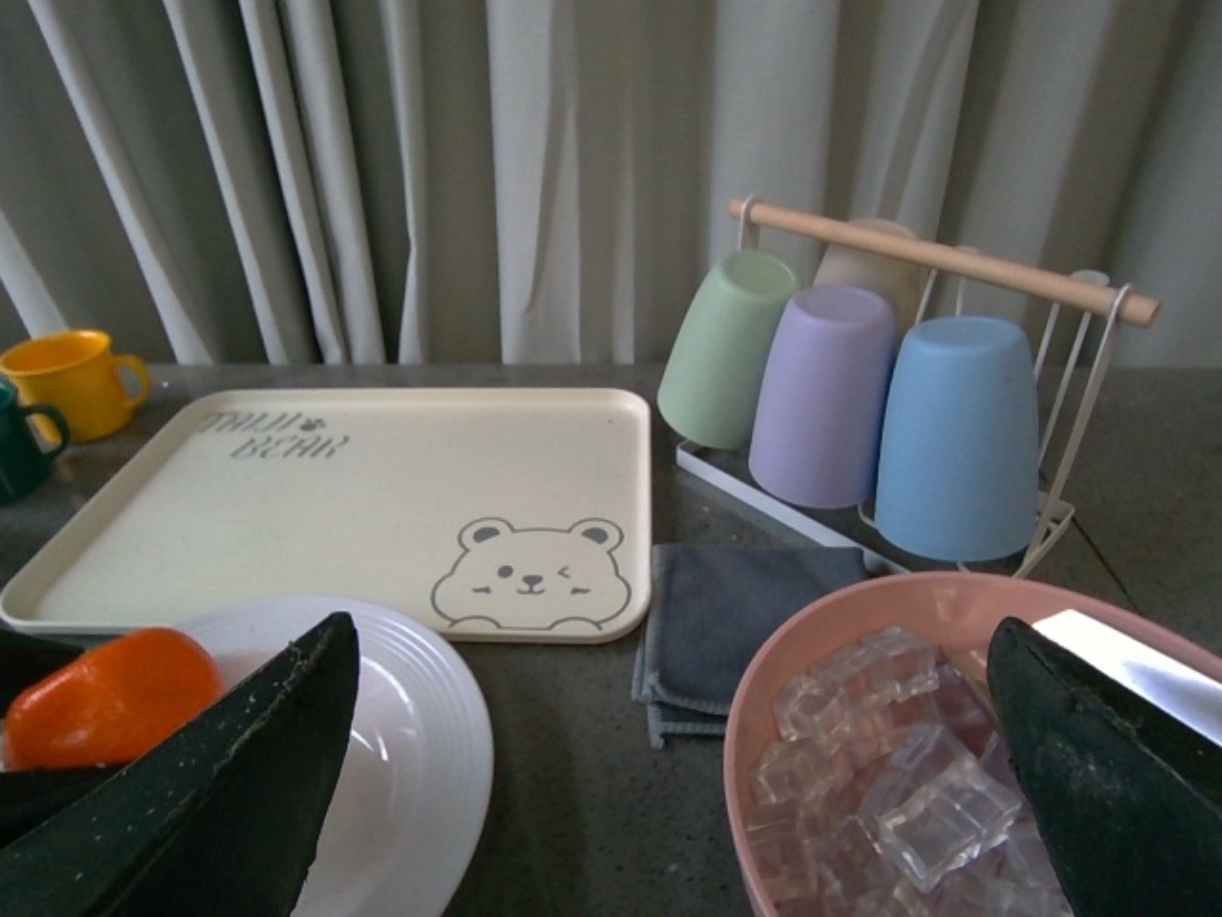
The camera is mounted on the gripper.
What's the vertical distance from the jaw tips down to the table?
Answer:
Approximately 230 mm
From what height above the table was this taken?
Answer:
Approximately 304 mm
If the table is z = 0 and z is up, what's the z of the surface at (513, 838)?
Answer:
Approximately 0 mm
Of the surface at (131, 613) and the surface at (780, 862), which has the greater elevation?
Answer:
The surface at (780, 862)
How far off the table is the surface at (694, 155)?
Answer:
Approximately 178 mm
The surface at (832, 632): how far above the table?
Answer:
Approximately 85 mm
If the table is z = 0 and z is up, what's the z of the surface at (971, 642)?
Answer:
Approximately 73 mm
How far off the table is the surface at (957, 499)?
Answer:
Approximately 93 mm
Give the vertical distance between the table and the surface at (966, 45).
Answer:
Approximately 257 mm
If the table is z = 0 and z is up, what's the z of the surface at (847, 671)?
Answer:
Approximately 78 mm
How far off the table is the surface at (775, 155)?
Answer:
Approximately 187 mm
